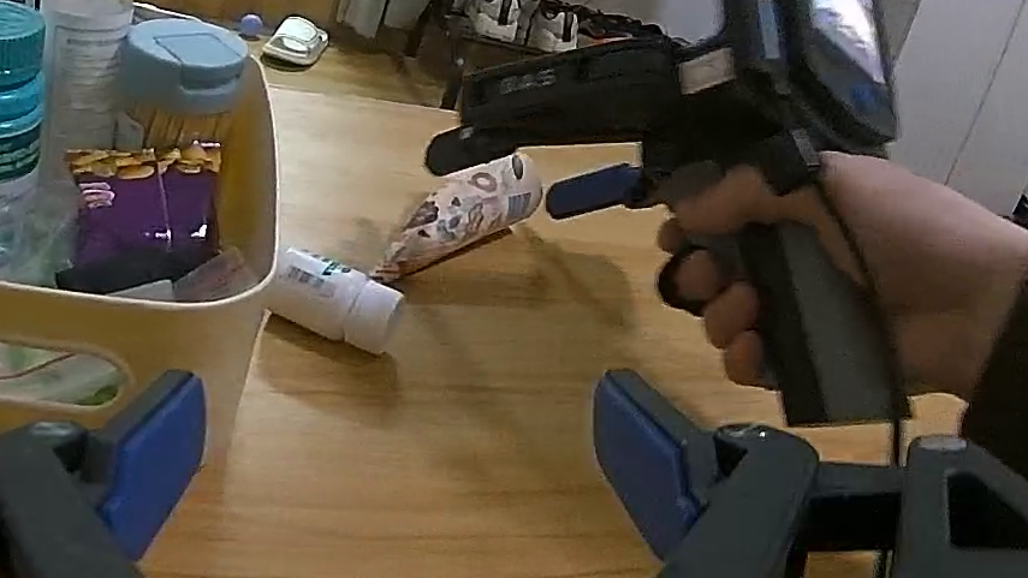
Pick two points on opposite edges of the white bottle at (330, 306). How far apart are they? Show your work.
Real size ~ 2.7 cm
Endpoints: (321, 334), (346, 264)
Size in pixels = sqrt((346 - 321)**2 + (334 - 264)**2) = 74 px
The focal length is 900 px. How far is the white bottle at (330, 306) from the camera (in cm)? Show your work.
Depth = focal length * real size / size in pixels = 900 * 2.7 / 74 = 32.8 cm
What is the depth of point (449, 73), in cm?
208.7
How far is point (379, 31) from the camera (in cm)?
216.2
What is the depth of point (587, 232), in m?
0.469
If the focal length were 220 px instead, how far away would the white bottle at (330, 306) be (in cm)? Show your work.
Depth = focal length * real size / size in pixels = 220 * 2.7 / 74 = 8.0 cm
